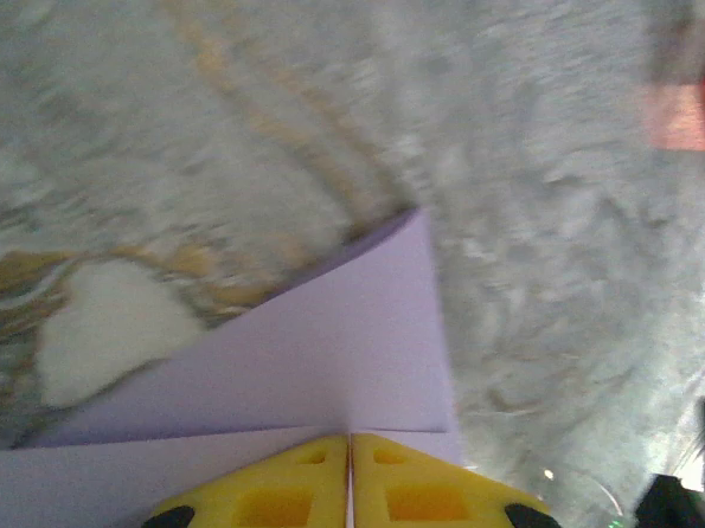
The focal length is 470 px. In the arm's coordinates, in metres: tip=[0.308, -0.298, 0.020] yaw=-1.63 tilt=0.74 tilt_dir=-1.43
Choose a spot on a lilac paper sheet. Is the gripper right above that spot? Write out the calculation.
Lilac paper sheet: at (341, 354)
Spot straight below the gripper: (335, 450)
Gap right in the picture: about 0.000 m
Gap up in the picture: about 0.024 m
Picture right, in the arm's axes = (cos(yaw), sin(yaw)) = (cos(-1.63), sin(-1.63)) = (-0.059, -0.998)
Picture up, in the arm's axes = (-sin(yaw), cos(yaw)) = (0.998, -0.059)
Move = gap right * picture right + gap up * picture up = 0.000 * (-0.059, -0.998) + 0.024 * (0.998, -0.059) = (0.024, -0.001) m
Target = tip + move = (0.308, -0.298) + (0.024, -0.001) = (0.332, -0.299) m
Length of the move = sqrt(0.024^2 + (-0.001)^2) = 0.024 m
Lined up (within 0.02 m)? 0.024 >= 0.02, so no
